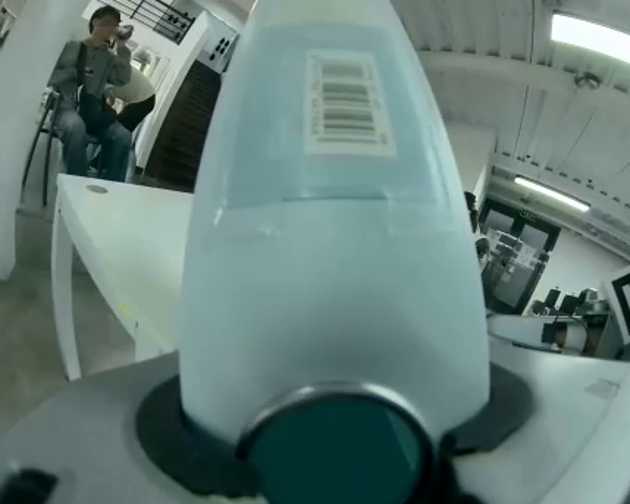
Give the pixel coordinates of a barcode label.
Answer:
[348,100]

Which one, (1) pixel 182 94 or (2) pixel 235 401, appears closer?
(2) pixel 235 401

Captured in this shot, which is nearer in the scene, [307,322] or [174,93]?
[307,322]

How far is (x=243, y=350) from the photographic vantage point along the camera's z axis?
77 mm

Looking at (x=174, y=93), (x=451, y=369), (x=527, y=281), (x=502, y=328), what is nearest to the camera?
(x=451, y=369)

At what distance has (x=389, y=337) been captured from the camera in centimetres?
7.6

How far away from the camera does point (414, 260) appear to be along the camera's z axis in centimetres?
8.0

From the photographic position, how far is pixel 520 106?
159.5 centimetres

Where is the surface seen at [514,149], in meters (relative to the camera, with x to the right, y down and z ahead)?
(3.019, -1.495, 2.393)

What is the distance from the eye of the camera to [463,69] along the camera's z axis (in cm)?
148.7

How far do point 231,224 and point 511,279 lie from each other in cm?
580.0

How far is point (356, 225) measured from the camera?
0.083 metres

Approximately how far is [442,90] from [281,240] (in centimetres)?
331.5

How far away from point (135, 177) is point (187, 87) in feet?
4.652

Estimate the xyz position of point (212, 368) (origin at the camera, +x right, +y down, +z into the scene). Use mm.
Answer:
(-39, 44, 77)

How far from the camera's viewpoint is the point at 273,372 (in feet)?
0.249

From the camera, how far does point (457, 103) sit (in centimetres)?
222.6

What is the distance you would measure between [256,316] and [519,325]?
11.15 inches
